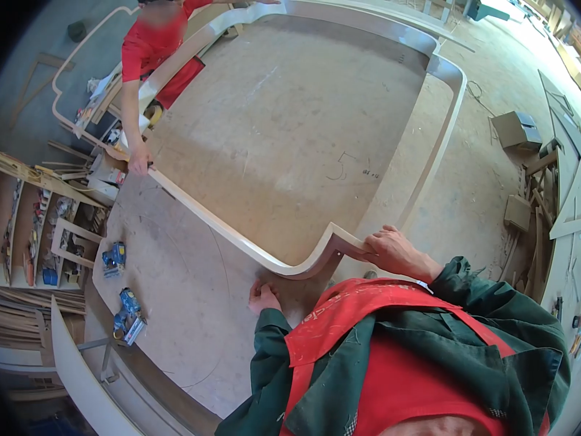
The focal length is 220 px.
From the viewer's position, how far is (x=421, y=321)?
225 millimetres

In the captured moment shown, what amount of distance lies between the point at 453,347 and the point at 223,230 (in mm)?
542

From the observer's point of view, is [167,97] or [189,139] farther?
[167,97]

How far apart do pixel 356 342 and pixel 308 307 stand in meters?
0.396

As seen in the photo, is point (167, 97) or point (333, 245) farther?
point (167, 97)

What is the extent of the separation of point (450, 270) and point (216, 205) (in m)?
0.690

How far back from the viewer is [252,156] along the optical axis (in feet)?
2.398

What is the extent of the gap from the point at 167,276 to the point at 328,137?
0.744 metres

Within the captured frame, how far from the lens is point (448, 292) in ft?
1.072

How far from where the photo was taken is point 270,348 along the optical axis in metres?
0.443

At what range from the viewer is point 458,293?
31.1 centimetres

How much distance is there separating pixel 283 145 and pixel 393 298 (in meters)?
0.588

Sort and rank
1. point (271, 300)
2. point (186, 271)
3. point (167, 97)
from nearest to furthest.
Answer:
point (271, 300) < point (186, 271) < point (167, 97)

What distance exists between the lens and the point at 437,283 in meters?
0.354

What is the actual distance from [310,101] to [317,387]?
2.756 feet

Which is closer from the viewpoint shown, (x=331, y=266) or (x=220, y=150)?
(x=331, y=266)

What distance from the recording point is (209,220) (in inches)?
22.91

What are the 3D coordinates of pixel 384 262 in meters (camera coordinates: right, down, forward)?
(0.198, 0.094, 0.435)

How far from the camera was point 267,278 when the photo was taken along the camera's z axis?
2.080 ft

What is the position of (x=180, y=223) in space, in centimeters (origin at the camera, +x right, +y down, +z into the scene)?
(-39.2, 1.7, 72.9)

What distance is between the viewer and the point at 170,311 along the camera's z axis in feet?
2.208

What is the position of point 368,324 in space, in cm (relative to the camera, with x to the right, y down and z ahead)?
(10.2, 13.9, 25.7)

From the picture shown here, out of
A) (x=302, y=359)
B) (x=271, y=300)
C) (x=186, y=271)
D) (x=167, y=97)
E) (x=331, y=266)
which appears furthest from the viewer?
(x=167, y=97)
